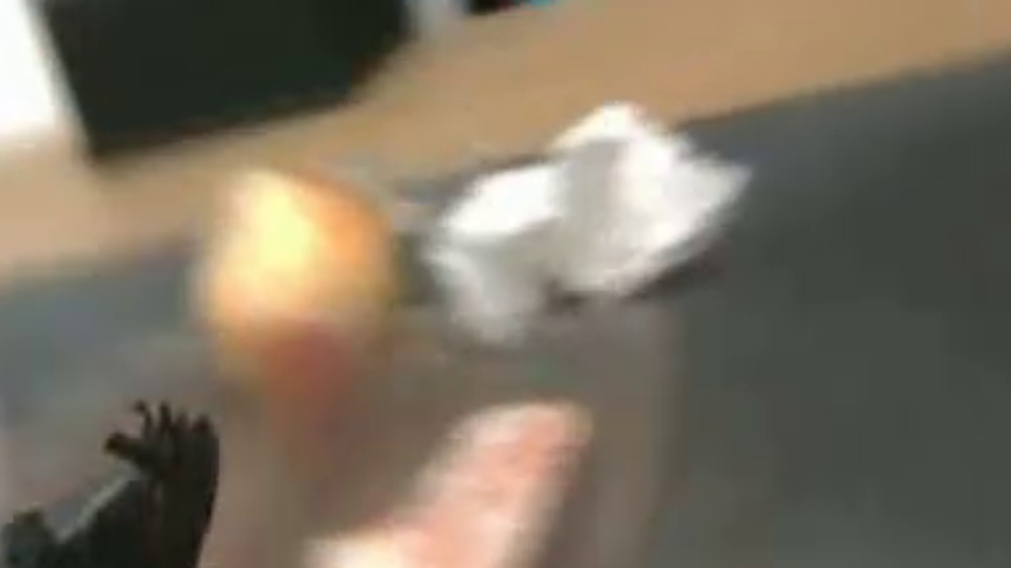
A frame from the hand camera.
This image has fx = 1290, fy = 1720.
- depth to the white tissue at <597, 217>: 45.3 centimetres
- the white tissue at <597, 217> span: 10.0 centimetres
